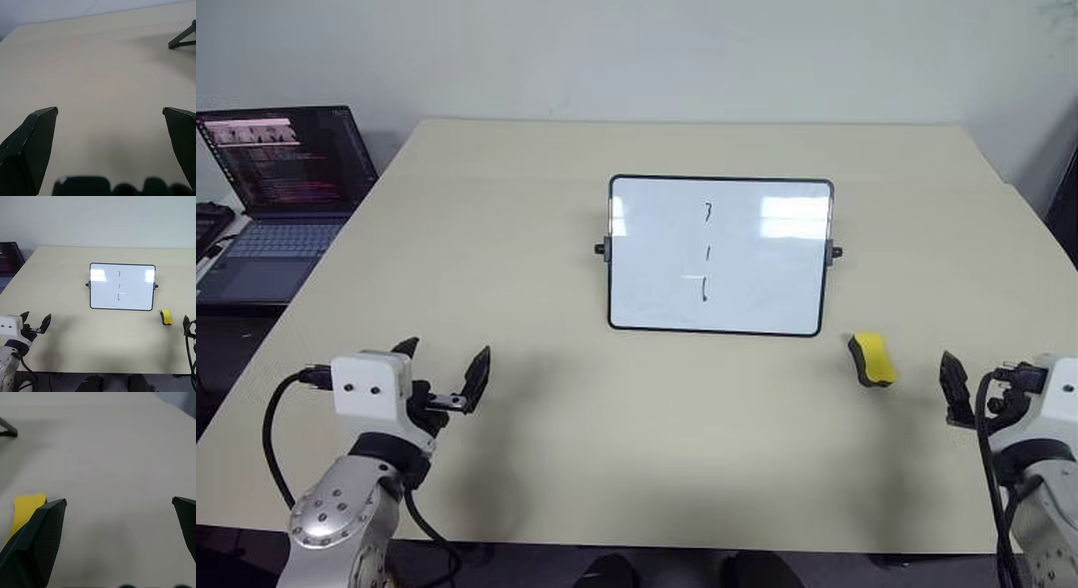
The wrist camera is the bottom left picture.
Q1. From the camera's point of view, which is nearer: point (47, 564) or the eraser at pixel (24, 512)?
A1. Point (47, 564) is closer.

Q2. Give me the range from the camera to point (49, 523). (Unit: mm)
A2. 75 millimeters.

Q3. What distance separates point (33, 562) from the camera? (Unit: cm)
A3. It's 6.1 centimeters away.

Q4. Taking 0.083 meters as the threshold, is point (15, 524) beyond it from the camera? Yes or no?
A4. yes

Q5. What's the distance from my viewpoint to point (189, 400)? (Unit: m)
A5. 0.850 meters or so.

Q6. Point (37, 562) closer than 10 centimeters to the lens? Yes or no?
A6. yes

